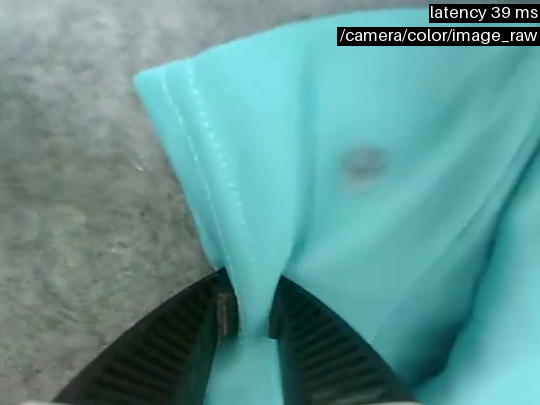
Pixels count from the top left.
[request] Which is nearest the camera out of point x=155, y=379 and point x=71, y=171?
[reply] point x=155, y=379
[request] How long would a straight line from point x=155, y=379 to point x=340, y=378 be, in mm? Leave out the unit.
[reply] 38
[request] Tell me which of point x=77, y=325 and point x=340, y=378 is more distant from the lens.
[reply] point x=77, y=325
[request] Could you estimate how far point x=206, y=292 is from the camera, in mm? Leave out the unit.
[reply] 120
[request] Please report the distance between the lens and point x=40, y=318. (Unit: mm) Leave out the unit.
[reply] 127
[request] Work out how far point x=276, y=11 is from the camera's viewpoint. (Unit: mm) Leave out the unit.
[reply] 102
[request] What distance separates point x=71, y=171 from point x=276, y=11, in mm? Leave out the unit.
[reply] 66
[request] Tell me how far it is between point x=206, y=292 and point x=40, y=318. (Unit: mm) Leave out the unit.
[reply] 52
